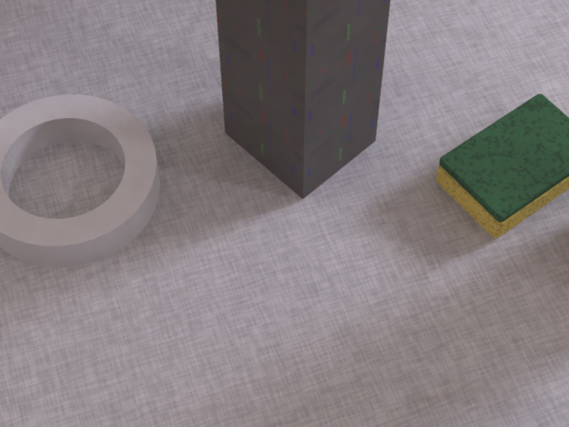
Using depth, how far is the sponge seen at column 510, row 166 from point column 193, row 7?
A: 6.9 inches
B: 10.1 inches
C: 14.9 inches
B: 10.1 inches
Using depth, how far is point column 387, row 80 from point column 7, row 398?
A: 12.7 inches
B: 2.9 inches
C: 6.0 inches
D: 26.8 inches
A: 12.7 inches
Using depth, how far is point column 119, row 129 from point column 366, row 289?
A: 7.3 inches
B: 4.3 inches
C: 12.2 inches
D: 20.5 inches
A: 7.3 inches
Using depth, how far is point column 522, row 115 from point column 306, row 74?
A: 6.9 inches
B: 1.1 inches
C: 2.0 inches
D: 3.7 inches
A: 6.9 inches
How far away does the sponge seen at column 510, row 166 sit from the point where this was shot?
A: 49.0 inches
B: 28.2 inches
B: 28.2 inches
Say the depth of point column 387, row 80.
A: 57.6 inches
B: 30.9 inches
B: 30.9 inches
